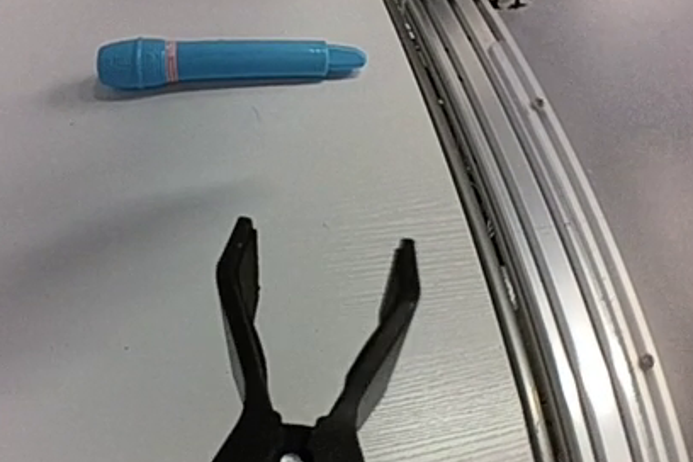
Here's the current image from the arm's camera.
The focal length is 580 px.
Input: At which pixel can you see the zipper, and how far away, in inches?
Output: No zipper in view
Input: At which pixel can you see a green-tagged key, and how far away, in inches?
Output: Not in frame
